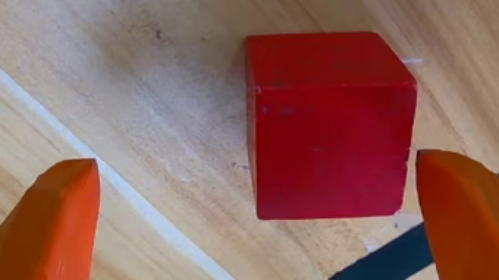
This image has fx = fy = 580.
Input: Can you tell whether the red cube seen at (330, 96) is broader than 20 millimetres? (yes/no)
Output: yes
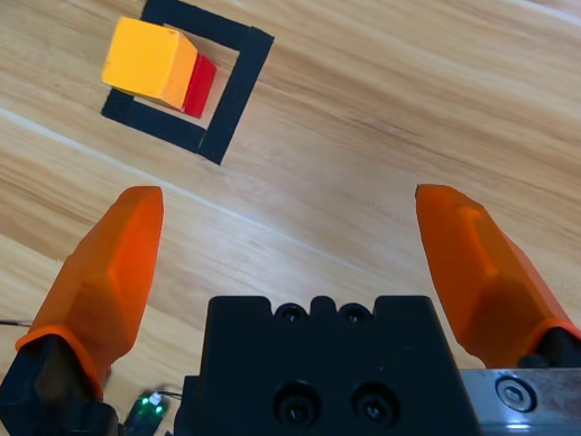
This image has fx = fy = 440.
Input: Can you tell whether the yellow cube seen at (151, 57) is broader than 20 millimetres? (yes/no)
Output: yes
